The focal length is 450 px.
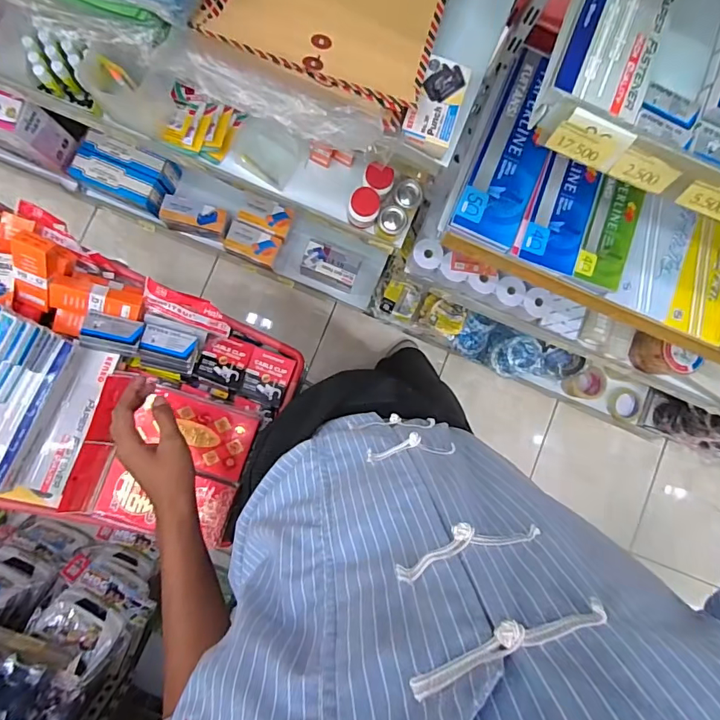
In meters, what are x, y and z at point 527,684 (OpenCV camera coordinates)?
(0.067, 0.131, 0.186)

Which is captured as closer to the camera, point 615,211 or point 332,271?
point 615,211

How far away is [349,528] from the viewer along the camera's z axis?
0.326 m

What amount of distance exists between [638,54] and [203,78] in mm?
425

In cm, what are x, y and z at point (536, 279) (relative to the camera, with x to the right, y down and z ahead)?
(29.1, -13.3, 75.3)

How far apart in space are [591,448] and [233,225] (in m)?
1.396

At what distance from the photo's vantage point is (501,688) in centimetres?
19.0

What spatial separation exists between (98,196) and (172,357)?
0.972 metres

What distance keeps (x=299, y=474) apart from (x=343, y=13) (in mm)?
540

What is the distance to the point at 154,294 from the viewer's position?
1.929 feet

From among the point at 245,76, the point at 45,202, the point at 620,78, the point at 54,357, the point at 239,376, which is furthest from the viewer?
the point at 45,202

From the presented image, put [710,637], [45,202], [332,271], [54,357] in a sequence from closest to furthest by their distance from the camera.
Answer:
[710,637] → [54,357] → [332,271] → [45,202]

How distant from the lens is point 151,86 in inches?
32.62

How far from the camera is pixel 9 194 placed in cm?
134.1

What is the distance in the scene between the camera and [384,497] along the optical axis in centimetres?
33.9

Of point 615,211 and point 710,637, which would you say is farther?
point 615,211

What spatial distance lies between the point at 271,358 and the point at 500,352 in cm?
83.2

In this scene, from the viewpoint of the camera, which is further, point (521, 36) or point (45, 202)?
point (45, 202)

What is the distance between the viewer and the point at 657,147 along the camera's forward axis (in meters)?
0.383

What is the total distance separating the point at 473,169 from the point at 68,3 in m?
0.555

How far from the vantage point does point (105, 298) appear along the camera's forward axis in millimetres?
580

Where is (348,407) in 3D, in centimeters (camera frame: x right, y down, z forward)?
(-1.3, 5.4, 52.0)

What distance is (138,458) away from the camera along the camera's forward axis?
46.1 cm
